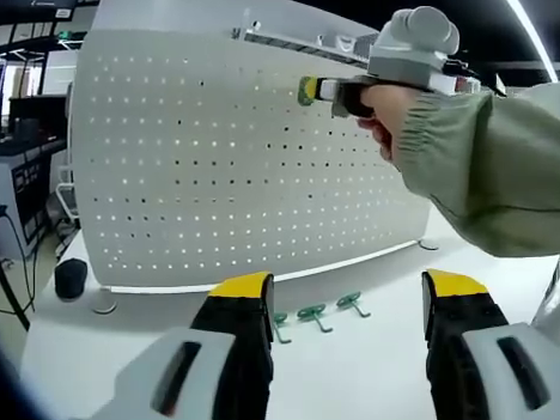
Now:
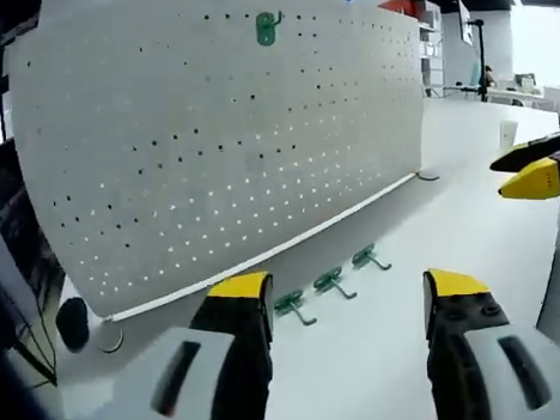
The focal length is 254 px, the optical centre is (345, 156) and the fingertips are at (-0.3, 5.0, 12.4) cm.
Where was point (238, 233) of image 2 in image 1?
[245, 256]
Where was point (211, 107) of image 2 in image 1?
[247, 147]
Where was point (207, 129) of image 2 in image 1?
[240, 164]
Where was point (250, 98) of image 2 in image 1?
[282, 148]
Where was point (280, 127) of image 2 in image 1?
[301, 177]
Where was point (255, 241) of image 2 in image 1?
[258, 265]
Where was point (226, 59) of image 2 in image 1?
[269, 110]
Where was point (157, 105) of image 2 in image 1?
[202, 133]
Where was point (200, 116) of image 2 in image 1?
[237, 152]
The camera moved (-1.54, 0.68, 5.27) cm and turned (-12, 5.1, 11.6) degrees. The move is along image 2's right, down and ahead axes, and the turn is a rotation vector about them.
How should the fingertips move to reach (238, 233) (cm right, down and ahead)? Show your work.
In image 1: (245, 256)
Lens distortion: too large to triangulate
Estimated depth ~ 30.7 cm
Right of the camera ~ -14.3 cm
Down from the camera ~ 10.4 cm
Offset = (right, down, depth) - fingertips = (-14.3, 10.4, 30.7) - (-0.3, 5.0, 12.4) = (-14.0, 5.4, 18.3) cm
Would closing now pinch that exact spot? no
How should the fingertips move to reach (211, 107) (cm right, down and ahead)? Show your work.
In image 1: (247, 147)
Lens distortion: too large to triangulate
Estimated depth ~ 25.4 cm
Right of the camera ~ -15.1 cm
Down from the camera ~ -5.6 cm
Offset = (right, down, depth) - fingertips = (-15.1, -5.6, 25.4) - (-0.3, 5.0, 12.4) = (-14.8, -10.6, 13.0) cm
Would closing now pinch that exact spot? no
